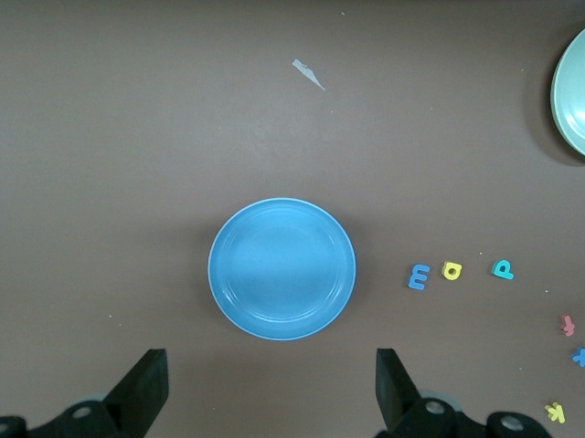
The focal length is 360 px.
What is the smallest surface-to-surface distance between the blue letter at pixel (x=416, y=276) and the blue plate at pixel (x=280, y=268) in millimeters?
85
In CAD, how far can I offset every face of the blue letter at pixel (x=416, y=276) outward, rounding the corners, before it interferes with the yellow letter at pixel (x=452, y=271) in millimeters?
16
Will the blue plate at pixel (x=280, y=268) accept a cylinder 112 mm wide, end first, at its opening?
Yep.
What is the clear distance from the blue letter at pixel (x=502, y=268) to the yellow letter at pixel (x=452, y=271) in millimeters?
48
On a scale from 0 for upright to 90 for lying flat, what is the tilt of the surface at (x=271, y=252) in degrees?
89
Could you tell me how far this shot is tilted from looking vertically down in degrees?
9
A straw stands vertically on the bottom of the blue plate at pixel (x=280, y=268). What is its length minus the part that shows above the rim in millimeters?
16
